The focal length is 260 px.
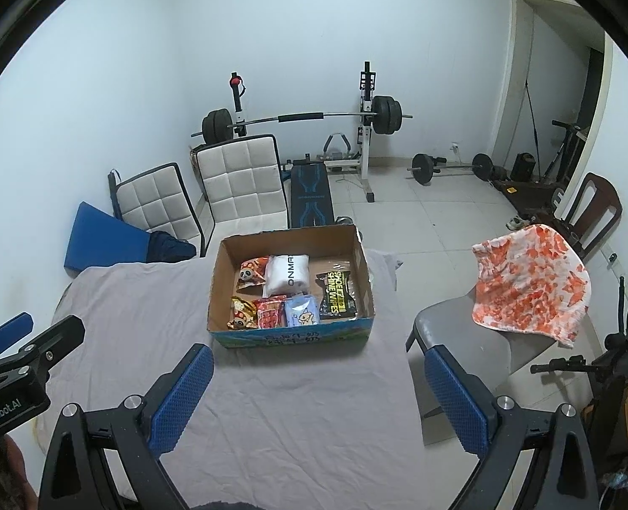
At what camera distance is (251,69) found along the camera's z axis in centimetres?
156.9

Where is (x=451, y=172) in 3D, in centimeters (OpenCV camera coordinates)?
(141.1, -87.7, 233.9)

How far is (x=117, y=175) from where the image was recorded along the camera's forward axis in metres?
0.992

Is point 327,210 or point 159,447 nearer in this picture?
point 159,447

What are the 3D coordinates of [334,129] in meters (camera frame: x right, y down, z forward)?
(0.169, -1.067, 2.029)

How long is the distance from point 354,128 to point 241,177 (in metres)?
1.285

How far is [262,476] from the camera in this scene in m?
0.357

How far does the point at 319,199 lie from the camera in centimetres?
179.6

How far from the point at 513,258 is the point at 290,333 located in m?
0.796

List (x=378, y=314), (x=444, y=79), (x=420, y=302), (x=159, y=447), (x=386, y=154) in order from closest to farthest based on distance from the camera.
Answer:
(x=159, y=447)
(x=378, y=314)
(x=420, y=302)
(x=444, y=79)
(x=386, y=154)

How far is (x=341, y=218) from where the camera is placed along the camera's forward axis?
175.8 cm

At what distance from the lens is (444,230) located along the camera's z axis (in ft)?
5.822

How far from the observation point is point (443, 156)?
89.32 inches

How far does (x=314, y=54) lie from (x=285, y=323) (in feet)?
6.282

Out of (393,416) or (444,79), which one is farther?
(444,79)

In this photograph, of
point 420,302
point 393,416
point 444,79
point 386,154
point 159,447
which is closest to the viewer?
point 159,447

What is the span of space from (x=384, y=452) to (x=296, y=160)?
215.8cm

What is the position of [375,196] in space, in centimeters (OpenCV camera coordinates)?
(50.4, -48.2, 206.9)

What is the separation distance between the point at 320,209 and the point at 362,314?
1.252 m

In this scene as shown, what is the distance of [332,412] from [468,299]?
30.22 inches

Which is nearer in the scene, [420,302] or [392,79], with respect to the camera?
[420,302]

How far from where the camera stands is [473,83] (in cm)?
163.1

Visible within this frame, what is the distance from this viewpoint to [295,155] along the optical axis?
2207 mm
